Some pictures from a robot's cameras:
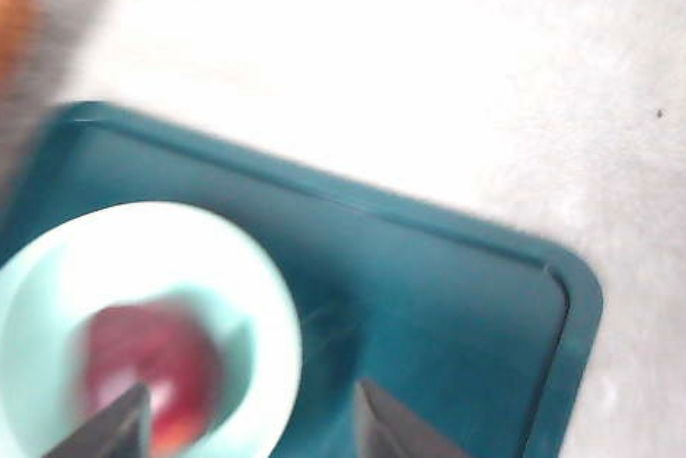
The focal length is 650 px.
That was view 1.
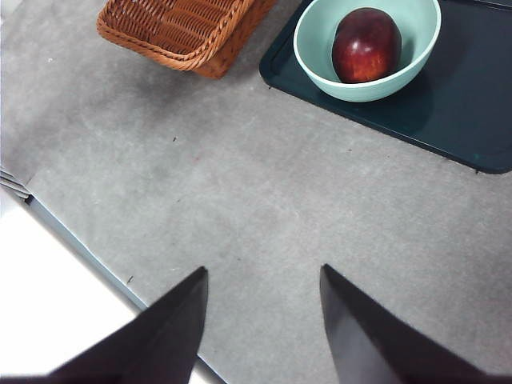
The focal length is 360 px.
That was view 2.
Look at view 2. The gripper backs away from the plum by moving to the left.
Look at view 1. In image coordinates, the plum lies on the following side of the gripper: left.
